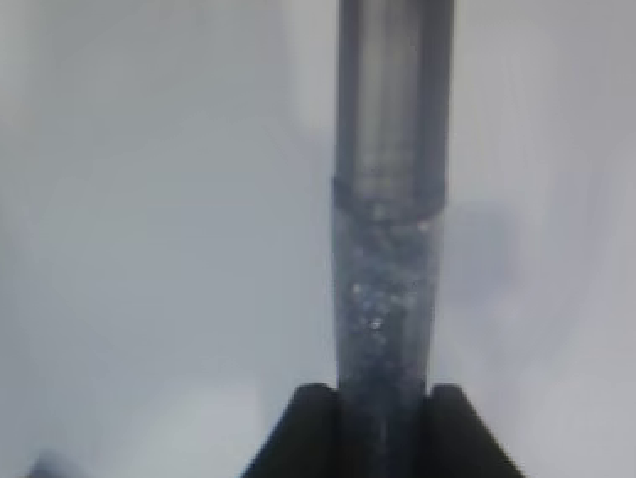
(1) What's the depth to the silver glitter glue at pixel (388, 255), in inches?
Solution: ~3.8 inches
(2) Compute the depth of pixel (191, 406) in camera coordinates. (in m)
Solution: ~0.218 metres
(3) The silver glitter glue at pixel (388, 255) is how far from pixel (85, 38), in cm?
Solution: ~15.4 centimetres
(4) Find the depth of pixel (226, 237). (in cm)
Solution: ~21.7 centimetres
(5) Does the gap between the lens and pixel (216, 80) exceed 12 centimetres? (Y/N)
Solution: Y
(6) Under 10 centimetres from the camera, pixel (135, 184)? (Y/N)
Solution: N
